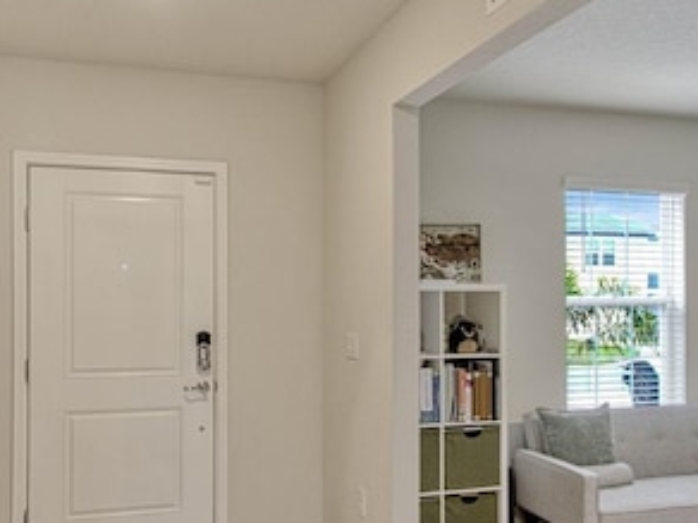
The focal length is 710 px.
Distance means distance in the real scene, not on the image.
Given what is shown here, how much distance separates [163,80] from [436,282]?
175 centimetres

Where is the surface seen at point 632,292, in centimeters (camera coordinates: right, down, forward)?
(185, 22, 476)

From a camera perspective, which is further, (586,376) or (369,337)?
(586,376)

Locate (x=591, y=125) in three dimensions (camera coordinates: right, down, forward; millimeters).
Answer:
(1546, -861, 4686)

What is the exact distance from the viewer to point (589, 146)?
15.3 feet

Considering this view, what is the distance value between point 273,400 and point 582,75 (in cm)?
240

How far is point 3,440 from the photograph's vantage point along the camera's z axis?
332cm

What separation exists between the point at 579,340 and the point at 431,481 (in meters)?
1.55

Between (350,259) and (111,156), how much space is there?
131 cm

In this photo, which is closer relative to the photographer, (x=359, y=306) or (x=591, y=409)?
(x=359, y=306)

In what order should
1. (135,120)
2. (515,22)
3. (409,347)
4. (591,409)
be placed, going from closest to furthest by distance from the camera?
(515,22)
(409,347)
(135,120)
(591,409)

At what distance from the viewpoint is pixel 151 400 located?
3.56m

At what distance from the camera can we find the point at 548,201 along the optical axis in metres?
4.53

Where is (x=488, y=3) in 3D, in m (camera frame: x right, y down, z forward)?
(0.43, -0.80, 2.28)

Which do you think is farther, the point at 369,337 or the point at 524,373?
the point at 524,373

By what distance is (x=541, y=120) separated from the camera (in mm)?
4571

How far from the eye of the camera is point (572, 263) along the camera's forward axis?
4.62 meters

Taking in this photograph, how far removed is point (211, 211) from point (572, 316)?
241 centimetres

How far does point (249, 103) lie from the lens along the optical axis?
3.80 m

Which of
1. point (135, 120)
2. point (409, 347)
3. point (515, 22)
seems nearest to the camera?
point (515, 22)

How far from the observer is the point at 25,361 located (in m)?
3.36

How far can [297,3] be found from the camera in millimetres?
2885

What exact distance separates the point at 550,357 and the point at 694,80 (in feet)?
5.77
